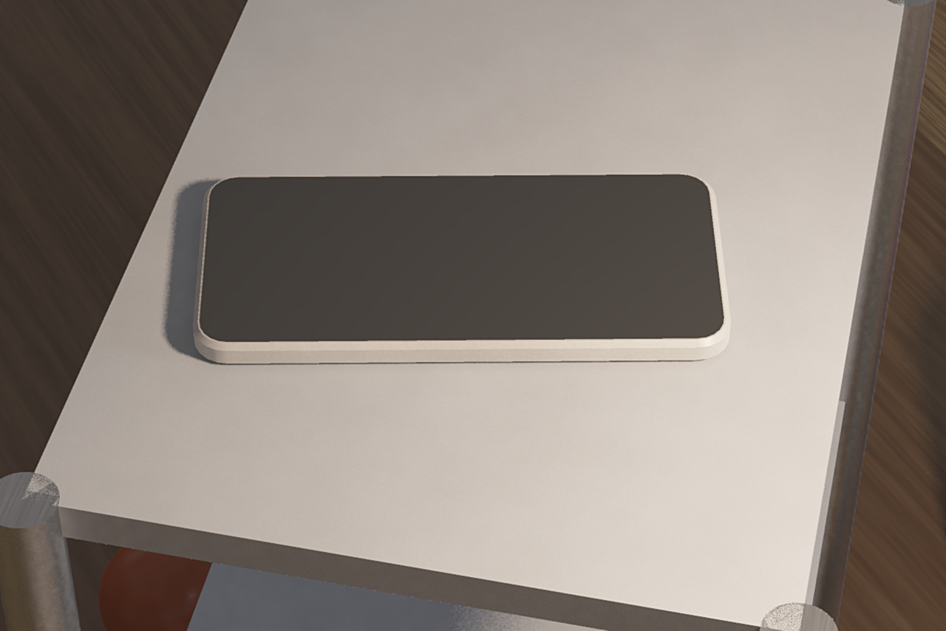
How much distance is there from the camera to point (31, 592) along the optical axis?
0.73 meters

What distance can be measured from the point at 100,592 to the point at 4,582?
1.372 ft

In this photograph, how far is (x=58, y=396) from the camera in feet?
4.19

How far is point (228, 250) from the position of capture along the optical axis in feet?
2.54

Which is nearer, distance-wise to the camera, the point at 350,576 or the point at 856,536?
the point at 350,576

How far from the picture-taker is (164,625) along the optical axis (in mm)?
1125

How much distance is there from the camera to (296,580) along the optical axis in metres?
0.94

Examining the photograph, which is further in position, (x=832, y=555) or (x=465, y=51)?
(x=832, y=555)

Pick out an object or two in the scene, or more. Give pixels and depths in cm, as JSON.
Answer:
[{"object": "ball", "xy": [150, 591], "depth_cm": 112.4}]

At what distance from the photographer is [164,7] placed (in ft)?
4.89

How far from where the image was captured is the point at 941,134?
2632 mm

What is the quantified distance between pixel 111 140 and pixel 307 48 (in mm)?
573

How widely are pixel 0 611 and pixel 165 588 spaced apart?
100 millimetres

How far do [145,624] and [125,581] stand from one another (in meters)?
0.02

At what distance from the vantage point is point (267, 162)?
0.81m

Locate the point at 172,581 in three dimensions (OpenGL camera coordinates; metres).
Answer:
(-0.126, -0.112, -1.125)

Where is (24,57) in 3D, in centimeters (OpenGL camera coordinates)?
(-24.4, 14.1, -145.9)

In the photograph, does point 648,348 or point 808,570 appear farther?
point 648,348
